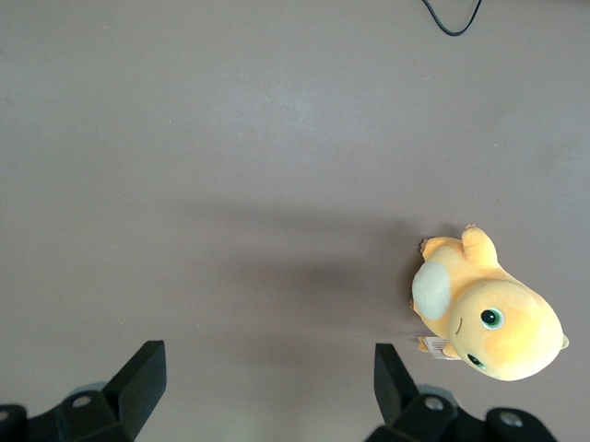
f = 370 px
Query: How far does the orange plush toy located at column 489, row 318 lie from the point of view of this shot?
A. 44cm
B. 19cm
C. 29cm
D. 66cm
Result: A
Query: How far is the point at column 159, row 321 from me, looking through this camera?
A. 61cm
B. 28cm
Result: A
Query: In this picture, how far from the camera is the point at column 266, row 172?
A. 92cm
B. 34cm
C. 56cm
Result: C
Query: From this vantage point, how far off is the point at column 359, row 294?
A. 60cm
B. 94cm
Result: A
Query: Checking: how far is the point at column 361, row 242 from my camera right now?
A. 58cm
B. 90cm
Result: A
Query: which one is more distant the point at column 345, row 92 or the point at column 138, row 331
A. the point at column 345, row 92
B. the point at column 138, row 331
Result: B
Query: Work out how far the point at column 244, row 264 is from the camera's viewpoint.
A. 99cm
B. 167cm
C. 59cm
D. 35cm
Result: C
